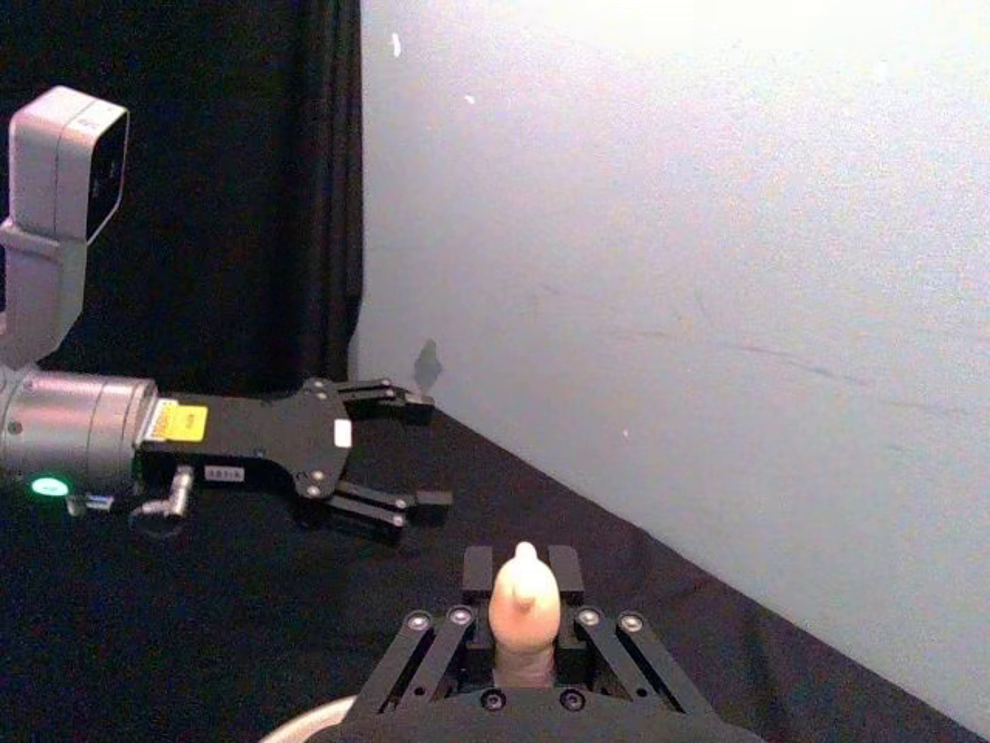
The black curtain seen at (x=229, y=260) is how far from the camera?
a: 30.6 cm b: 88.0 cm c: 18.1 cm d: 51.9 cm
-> b
